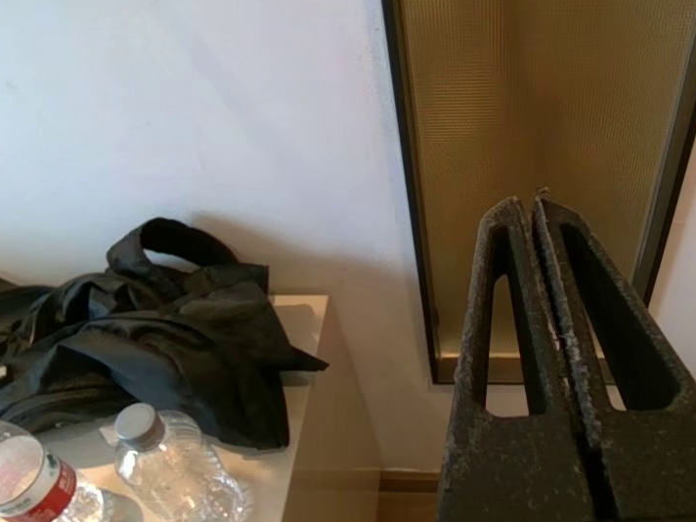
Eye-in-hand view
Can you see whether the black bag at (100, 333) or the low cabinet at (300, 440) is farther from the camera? the low cabinet
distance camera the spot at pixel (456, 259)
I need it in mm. 711 millimetres
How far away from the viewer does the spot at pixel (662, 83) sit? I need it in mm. 461 millimetres
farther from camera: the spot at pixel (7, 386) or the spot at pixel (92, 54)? the spot at pixel (7, 386)
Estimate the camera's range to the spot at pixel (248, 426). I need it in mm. 676 millimetres
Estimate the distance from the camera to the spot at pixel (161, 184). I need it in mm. 736 millimetres
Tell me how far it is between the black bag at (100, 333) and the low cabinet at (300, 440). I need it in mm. 243 millimetres
